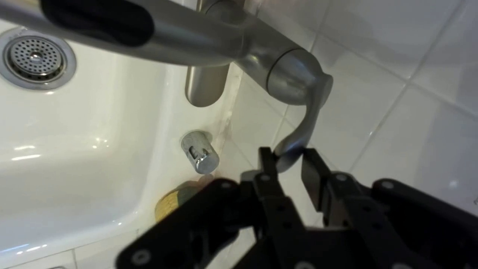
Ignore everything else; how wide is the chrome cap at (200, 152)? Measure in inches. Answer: 1.6
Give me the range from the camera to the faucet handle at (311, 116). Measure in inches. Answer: 7.6
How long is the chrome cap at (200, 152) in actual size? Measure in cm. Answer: 7.6
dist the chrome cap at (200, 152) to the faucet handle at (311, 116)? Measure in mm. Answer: 263
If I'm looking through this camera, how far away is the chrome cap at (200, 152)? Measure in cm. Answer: 42.7
